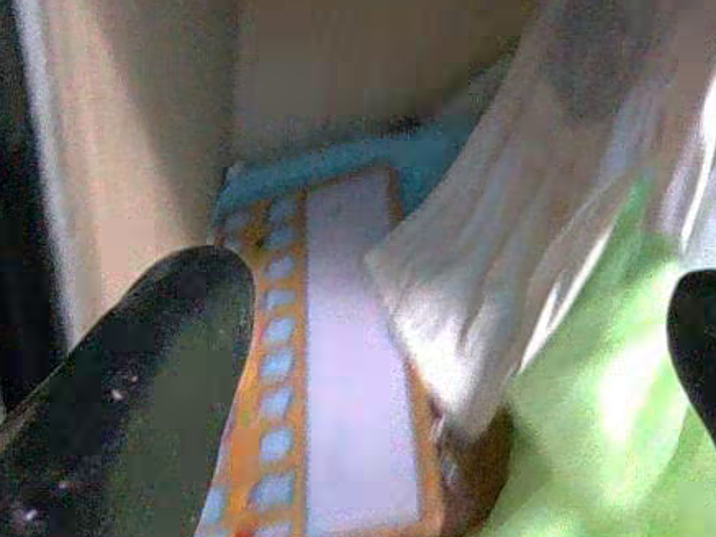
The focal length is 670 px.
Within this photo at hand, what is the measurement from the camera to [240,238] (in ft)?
2.450

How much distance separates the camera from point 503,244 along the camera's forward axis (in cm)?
57.8

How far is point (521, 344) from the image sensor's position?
1.739 ft

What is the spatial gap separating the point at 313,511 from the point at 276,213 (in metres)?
0.337

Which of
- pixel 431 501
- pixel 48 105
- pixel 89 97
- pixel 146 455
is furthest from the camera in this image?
pixel 431 501

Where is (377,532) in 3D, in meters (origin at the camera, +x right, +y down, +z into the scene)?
(0.015, 0.198, 0.508)

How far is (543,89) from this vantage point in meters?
0.537

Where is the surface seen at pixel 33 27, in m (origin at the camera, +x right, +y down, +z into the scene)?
(-0.116, -0.087, 0.248)

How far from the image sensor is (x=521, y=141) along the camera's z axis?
56.8 cm

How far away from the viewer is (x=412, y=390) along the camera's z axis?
0.570 m

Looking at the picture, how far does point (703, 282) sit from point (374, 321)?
53.4 centimetres

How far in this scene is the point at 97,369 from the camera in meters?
0.070

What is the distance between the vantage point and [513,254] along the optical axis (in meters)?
0.564

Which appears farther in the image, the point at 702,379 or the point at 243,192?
the point at 243,192

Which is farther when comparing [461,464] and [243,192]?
[243,192]

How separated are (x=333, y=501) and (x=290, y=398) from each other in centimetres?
10.5

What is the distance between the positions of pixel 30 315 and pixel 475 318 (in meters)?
0.358

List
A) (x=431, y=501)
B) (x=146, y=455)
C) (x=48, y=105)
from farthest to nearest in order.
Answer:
(x=431, y=501) > (x=48, y=105) > (x=146, y=455)

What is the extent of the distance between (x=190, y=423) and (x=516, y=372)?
46.7 cm

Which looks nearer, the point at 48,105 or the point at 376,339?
the point at 48,105

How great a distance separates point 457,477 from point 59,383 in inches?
19.05

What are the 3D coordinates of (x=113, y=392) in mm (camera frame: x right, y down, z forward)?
(-23, 12, 67)

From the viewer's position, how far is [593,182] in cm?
46.3
